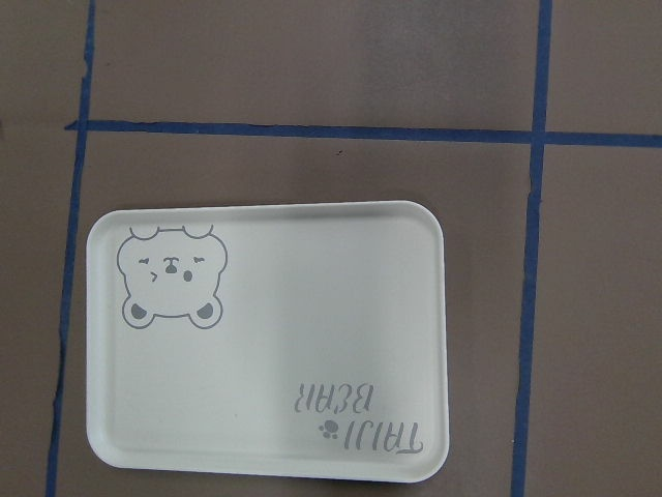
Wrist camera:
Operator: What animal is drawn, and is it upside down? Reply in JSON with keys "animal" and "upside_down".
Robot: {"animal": "bear", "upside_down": true}
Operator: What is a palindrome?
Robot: A palindrome is a word or phrase that reads the same forwards and backwards.
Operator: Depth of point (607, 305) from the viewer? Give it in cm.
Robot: 37.2
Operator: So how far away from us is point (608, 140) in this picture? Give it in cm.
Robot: 37.7
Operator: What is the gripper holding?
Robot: Nothing visible
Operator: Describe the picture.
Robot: A white tray with a bear drawing and upside-down lettering lies on a brown surface marked with blue tape lines.
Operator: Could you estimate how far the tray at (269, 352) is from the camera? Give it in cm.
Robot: 40.8
